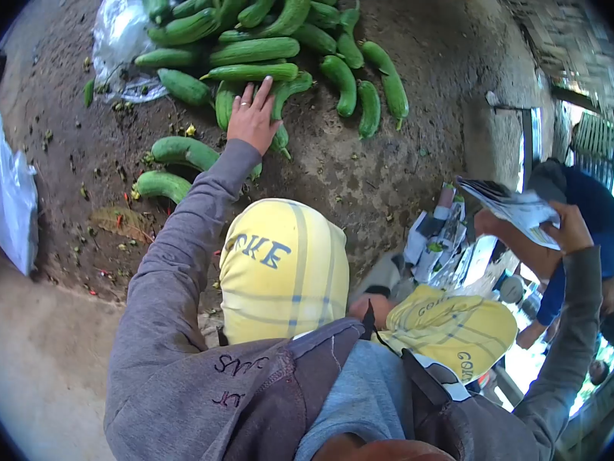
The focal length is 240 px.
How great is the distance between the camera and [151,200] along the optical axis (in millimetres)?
470

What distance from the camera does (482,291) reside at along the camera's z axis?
1.184m

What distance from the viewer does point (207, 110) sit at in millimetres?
424

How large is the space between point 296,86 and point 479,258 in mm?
1132

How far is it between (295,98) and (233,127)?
18.5 centimetres

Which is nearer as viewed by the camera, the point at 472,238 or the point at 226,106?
the point at 226,106

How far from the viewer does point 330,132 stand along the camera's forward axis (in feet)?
1.721

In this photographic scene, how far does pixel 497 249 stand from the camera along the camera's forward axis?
983mm

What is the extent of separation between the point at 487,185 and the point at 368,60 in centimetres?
40.8

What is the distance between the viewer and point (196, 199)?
12.70 inches

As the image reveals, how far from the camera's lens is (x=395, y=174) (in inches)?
24.19

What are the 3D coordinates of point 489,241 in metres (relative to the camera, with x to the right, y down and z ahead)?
(0.916, 0.052, 0.927)

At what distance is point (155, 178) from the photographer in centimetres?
40.7

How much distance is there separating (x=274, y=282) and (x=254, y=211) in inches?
2.81

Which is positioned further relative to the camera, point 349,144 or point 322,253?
point 349,144

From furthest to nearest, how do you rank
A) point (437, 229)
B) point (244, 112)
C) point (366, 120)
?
point (437, 229)
point (366, 120)
point (244, 112)

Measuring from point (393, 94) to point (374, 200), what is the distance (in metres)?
0.294

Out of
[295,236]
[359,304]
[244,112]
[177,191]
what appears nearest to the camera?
[295,236]

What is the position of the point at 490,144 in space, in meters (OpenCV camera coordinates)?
(0.750, -0.353, 0.700)

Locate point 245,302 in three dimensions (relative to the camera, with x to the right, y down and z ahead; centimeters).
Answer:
(-6.3, 7.3, 22.8)

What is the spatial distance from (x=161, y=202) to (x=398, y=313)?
0.629 meters

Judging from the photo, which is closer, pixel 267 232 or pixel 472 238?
pixel 267 232

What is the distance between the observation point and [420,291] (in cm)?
54.9
